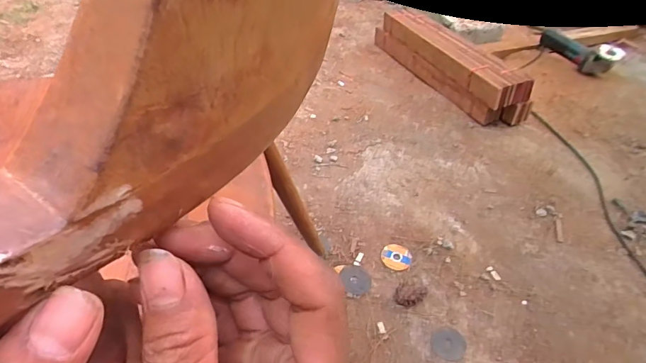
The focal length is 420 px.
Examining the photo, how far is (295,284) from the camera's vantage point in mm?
137

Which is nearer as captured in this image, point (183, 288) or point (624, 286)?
point (183, 288)

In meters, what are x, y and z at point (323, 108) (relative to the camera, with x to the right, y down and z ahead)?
(0.001, -0.232, 1.347)

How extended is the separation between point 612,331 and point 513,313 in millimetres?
171

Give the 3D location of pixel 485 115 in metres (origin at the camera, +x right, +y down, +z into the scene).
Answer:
(0.471, -0.192, 1.220)

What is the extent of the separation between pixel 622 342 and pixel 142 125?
92.4cm

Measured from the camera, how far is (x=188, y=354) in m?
0.127

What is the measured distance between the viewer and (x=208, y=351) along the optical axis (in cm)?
13.1

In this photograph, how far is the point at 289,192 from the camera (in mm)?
751

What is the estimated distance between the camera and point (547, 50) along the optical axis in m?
1.579

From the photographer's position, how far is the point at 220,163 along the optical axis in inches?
5.42

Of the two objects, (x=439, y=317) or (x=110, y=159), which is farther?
(x=439, y=317)

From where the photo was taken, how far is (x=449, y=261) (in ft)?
2.934

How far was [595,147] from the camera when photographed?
1.166 metres

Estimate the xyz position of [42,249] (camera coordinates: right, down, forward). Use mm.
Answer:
(-67, 16, 100)

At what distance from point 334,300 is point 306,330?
0.014m

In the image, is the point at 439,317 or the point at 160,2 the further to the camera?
the point at 439,317

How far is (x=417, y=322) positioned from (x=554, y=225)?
42.9 cm

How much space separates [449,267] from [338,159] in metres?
0.424

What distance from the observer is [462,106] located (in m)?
1.297

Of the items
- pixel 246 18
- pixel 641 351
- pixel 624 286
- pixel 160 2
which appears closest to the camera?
pixel 160 2

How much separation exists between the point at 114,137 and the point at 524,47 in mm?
1780

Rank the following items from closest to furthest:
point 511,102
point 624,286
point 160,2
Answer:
point 160,2 → point 624,286 → point 511,102
